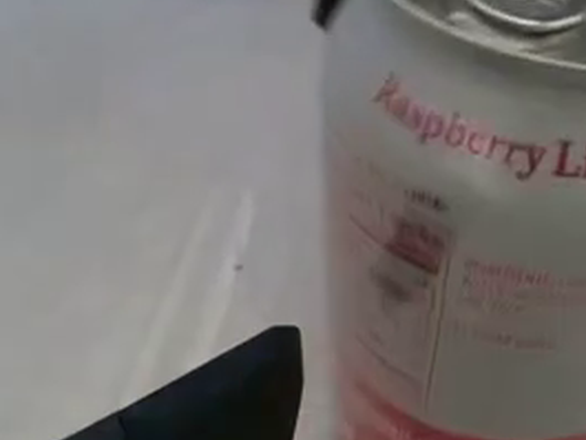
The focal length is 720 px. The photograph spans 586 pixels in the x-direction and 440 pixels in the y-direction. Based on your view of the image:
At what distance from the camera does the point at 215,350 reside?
0.652 feet

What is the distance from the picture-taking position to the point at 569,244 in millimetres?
84

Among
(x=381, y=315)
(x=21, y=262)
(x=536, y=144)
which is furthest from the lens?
(x=21, y=262)

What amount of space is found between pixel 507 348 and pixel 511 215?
25 mm

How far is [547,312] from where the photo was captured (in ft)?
0.304

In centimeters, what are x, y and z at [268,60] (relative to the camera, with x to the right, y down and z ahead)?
(-0.9, -6.5, 30.4)

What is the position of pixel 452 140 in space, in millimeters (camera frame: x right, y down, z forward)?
(19, -9, 83)

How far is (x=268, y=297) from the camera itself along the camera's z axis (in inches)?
8.29

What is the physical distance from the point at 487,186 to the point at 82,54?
0.257 meters

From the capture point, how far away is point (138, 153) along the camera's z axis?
26.1 cm

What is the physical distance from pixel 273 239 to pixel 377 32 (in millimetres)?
143

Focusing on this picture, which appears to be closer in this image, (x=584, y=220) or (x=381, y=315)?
(x=584, y=220)

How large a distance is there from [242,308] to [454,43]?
139 millimetres

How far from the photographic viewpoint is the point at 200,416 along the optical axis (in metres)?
0.079

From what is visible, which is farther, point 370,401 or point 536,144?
point 370,401

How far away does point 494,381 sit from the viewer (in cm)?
10.4

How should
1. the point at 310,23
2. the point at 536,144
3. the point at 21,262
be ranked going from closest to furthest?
the point at 536,144 → the point at 21,262 → the point at 310,23

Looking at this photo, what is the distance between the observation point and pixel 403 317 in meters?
0.104

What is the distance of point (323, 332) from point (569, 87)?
13.3 centimetres

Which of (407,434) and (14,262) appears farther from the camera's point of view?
(14,262)

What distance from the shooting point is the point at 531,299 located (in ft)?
0.298

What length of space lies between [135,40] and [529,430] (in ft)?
0.833

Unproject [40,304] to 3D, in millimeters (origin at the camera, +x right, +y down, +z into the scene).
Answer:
(-68, 24, 214)
